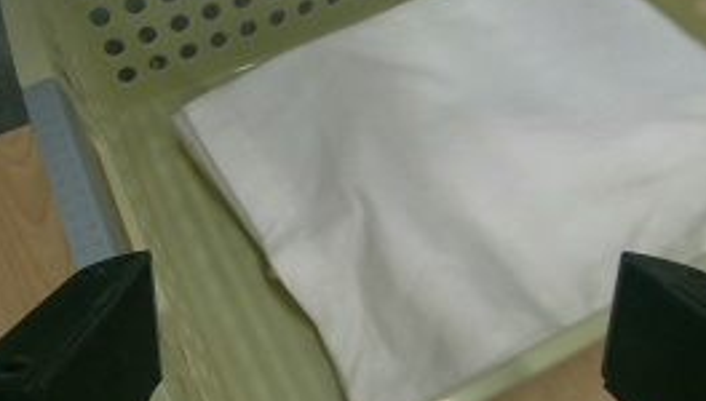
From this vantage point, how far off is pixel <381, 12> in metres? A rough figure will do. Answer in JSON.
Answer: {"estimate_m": 0.31}
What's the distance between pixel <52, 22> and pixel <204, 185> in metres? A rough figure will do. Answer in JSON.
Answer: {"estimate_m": 0.09}
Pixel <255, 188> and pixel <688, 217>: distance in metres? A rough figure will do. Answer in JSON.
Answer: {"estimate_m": 0.17}
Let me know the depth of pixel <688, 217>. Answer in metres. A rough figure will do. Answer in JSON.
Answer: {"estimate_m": 0.22}
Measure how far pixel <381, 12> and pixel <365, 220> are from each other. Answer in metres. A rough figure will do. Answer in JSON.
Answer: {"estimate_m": 0.13}
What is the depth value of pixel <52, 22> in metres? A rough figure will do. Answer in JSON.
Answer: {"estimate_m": 0.22}
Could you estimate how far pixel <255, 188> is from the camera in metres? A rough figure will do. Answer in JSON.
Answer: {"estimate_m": 0.24}
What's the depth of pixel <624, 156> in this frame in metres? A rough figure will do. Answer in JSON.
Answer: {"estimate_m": 0.23}
